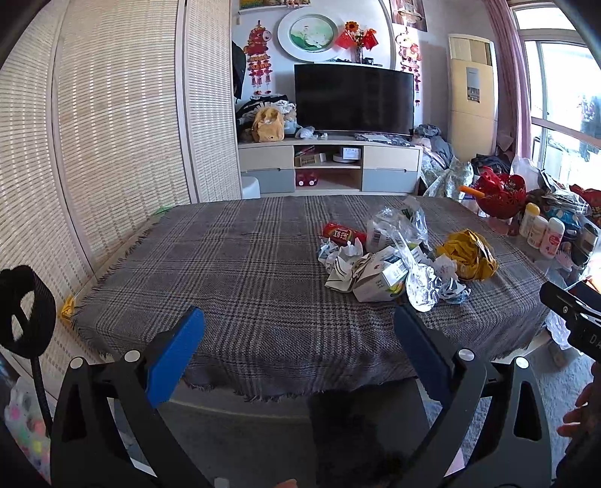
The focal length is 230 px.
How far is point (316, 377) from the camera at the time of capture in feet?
0.903

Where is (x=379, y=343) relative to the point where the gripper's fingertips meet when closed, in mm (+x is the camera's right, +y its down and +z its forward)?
(95, 87, 119)

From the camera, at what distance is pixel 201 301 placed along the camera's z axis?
322mm

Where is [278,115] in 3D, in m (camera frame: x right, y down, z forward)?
(-0.169, -0.945, 1.541)

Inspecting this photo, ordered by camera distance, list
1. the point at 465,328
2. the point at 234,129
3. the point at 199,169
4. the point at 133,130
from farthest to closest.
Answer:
the point at 234,129 → the point at 199,169 → the point at 133,130 → the point at 465,328

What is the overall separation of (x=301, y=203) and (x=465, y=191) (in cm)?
52.3

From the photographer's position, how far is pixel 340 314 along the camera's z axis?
297 mm

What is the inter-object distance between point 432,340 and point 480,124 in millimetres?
2232

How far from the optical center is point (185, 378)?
28.6 cm

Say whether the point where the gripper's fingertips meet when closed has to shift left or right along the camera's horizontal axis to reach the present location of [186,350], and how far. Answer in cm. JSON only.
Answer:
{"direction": "left", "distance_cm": 5.2}

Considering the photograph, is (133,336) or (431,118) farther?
(431,118)

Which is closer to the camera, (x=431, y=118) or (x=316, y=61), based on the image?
(x=316, y=61)

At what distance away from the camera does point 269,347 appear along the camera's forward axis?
255 millimetres

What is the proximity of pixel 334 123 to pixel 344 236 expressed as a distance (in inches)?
66.26

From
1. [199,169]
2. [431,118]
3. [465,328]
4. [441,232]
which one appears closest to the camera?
[465,328]

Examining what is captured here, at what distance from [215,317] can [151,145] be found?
25.64 inches

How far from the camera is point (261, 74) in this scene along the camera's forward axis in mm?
1681

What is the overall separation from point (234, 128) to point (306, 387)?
1.221 m

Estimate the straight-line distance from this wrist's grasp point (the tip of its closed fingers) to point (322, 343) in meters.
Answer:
0.156

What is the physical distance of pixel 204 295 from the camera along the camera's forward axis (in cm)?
33.5

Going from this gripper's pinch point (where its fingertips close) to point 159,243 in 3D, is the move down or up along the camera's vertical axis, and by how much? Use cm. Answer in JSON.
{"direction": "up", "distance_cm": 3.1}

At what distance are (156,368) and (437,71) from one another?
2679 millimetres

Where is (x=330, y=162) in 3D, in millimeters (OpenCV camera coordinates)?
(230, -615, 1704)

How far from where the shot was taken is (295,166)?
1.649 m

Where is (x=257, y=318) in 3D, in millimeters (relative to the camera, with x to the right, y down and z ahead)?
(-58, 102, 297)

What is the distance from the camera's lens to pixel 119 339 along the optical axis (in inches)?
9.94
